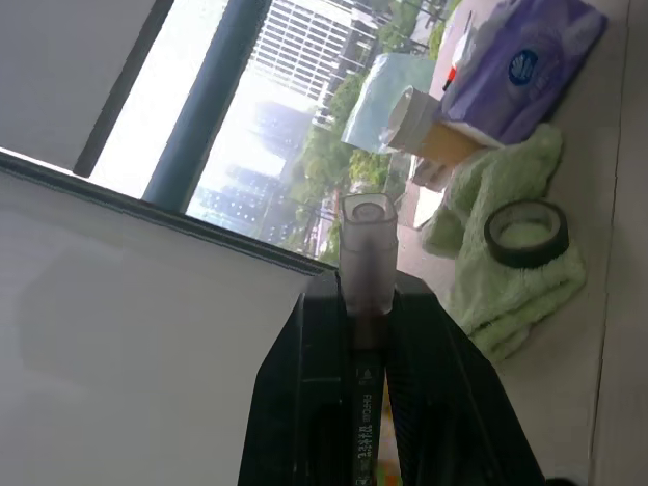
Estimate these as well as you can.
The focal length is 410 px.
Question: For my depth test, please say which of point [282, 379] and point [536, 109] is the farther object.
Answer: Point [536, 109].

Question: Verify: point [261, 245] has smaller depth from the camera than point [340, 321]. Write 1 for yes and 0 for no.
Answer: 0

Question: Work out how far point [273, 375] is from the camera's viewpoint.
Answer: About 65 mm.

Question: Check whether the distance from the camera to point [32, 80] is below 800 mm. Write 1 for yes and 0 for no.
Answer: 1

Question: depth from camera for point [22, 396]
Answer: About 505 mm.

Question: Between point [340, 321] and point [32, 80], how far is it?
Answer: About 665 mm.

